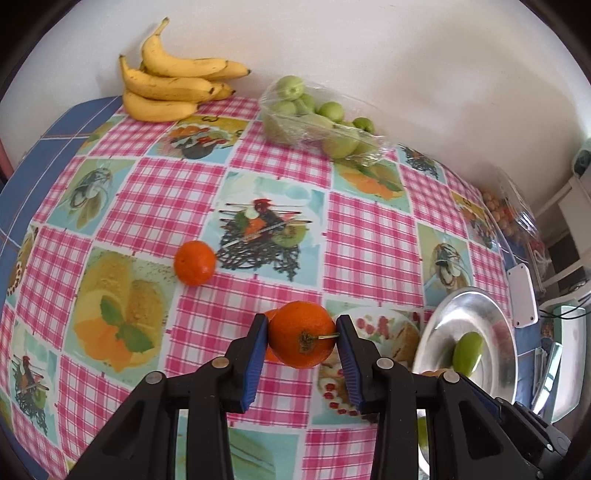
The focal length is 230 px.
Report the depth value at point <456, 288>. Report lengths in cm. 24.3 cm
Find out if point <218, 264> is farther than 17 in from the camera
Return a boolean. False
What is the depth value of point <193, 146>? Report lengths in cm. 26.0 cm
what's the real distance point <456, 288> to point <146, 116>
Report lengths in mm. 521 mm
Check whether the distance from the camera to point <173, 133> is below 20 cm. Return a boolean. False
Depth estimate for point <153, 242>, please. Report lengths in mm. 190 mm
